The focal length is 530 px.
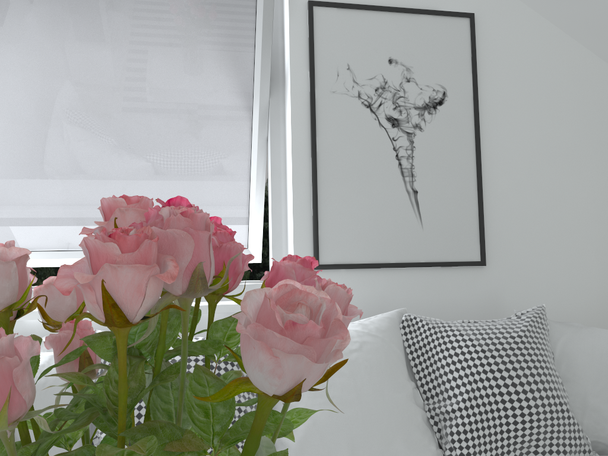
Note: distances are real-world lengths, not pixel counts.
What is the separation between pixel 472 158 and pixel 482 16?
2.05 feet

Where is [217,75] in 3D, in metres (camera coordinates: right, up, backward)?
(-0.35, 0.62, -2.15)

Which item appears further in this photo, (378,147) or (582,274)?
(582,274)

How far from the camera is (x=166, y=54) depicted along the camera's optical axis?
2078 millimetres

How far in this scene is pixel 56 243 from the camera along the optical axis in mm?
2335

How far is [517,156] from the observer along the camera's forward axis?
2.24 m

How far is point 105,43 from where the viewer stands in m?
2.02

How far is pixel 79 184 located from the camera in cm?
224

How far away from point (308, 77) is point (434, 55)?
551 mm

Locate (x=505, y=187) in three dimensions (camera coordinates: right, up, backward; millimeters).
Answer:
(850, 171, -2220)

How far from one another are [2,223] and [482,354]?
78.2 inches

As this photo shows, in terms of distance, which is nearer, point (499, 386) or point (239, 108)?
point (499, 386)

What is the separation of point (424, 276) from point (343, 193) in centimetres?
47

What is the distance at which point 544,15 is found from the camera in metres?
2.31

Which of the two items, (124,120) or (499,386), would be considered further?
(124,120)

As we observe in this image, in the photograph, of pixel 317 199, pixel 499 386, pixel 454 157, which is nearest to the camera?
pixel 499 386

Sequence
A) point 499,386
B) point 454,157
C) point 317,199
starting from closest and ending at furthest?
1. point 499,386
2. point 317,199
3. point 454,157

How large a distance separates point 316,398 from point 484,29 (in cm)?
171

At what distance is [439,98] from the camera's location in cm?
218

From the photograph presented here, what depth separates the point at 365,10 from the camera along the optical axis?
7.05 ft

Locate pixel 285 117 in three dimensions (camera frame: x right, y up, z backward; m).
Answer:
(-0.08, 0.46, -2.20)

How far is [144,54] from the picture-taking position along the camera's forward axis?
2.06m

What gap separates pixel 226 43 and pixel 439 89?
888mm
